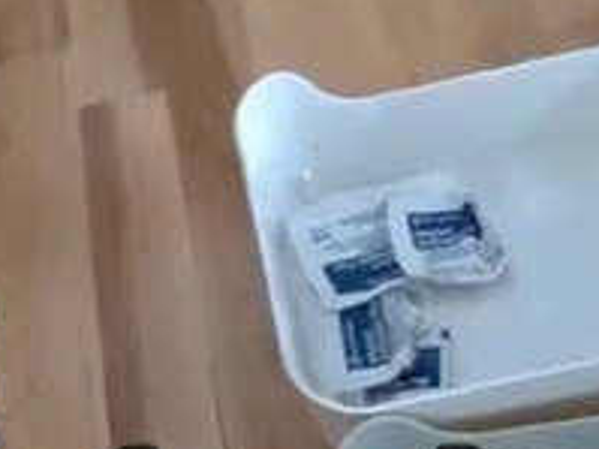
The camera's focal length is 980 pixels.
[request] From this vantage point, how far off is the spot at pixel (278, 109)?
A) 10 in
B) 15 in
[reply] B) 15 in
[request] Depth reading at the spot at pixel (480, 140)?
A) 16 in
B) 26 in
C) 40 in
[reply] A) 16 in
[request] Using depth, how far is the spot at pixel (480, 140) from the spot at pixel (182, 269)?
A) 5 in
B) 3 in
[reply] A) 5 in
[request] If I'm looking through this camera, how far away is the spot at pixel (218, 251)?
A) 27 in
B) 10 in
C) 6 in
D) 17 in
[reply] D) 17 in
